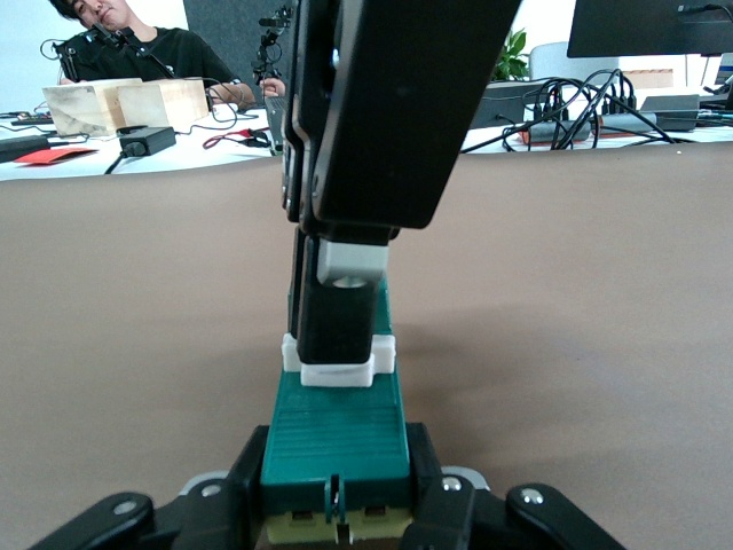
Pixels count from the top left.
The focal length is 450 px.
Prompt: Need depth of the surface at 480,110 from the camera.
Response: Around 30.2 inches

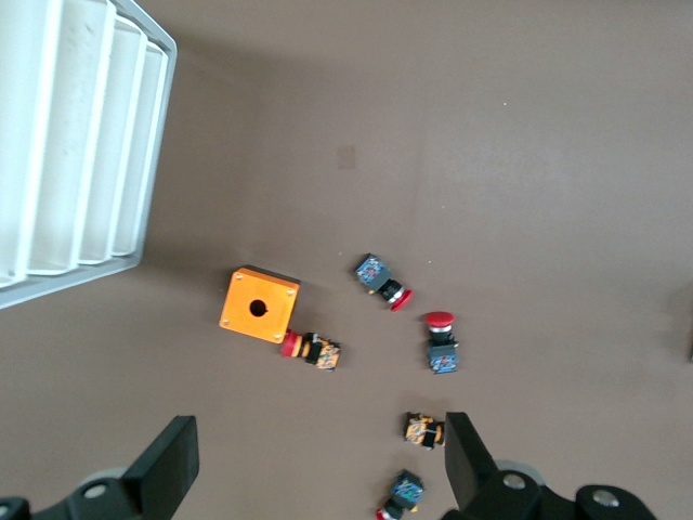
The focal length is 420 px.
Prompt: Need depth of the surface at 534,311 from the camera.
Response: Around 22.8 inches

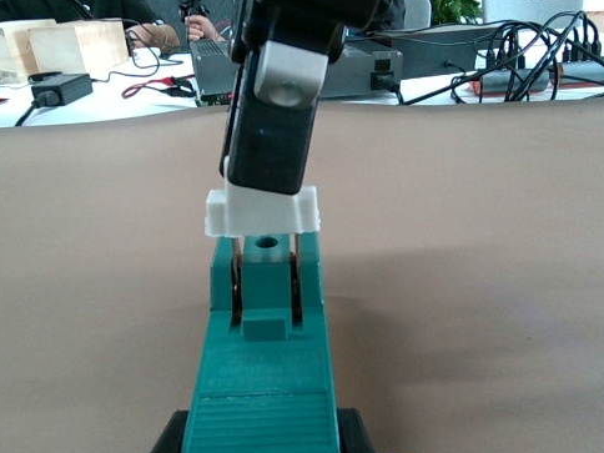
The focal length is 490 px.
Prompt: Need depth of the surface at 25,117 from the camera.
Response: Around 24.3 inches

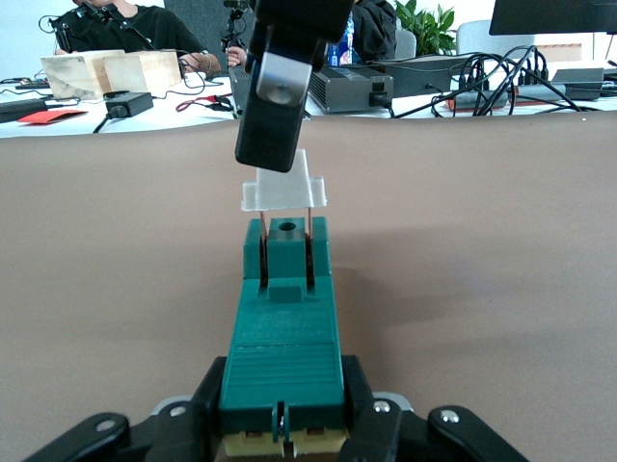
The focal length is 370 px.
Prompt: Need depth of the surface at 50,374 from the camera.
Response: Around 6.7 inches

